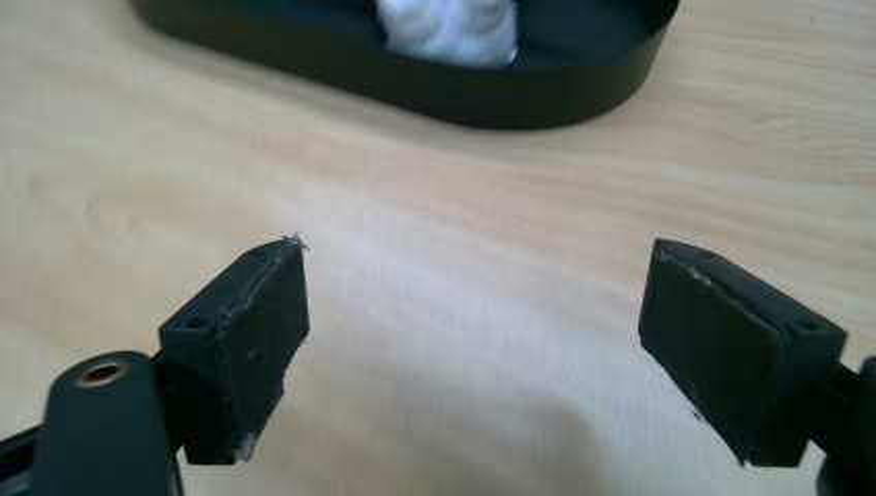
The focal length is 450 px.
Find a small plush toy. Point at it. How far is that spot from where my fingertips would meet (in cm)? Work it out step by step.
Where the fingertips would meet: pixel (472, 273), depth ≈ 11.2 cm
Small plush toy: pixel (457, 32), depth ≈ 18.8 cm
Ahead = object depth - fingertip depth = 18.8 - 11.2 = 7.6 cm
Right of the fingertips ≈ 0.0 cm
Down from the fingertips ≈ -9.7 cm
Total distance = sqrt(ahead^2 + right^2 + down^2) = sqrt(7.6^2 + 0.0^2 + (-9.7)^2) = 12.3 cm
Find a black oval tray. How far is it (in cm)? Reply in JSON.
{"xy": [587, 44], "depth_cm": 21.7}
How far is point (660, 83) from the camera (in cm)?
20.3
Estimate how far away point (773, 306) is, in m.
0.07
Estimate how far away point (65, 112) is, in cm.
19.3
